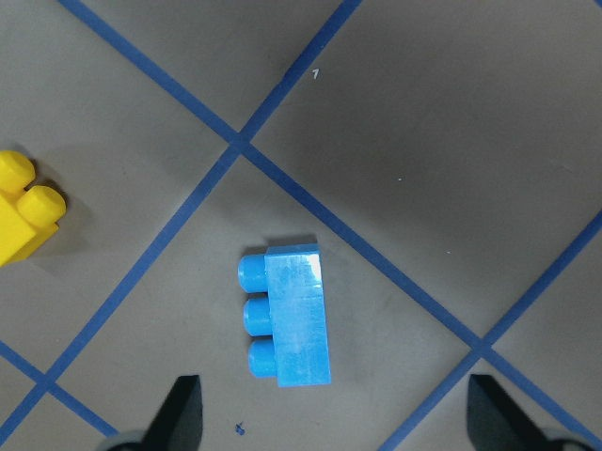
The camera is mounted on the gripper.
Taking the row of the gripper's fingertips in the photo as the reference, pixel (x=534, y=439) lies below it.
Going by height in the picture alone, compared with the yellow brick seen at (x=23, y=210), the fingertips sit lower.
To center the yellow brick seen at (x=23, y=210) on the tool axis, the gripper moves 0.201 m to the left and 0.053 m up.
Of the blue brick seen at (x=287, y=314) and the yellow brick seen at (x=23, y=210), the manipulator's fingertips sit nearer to the blue brick.
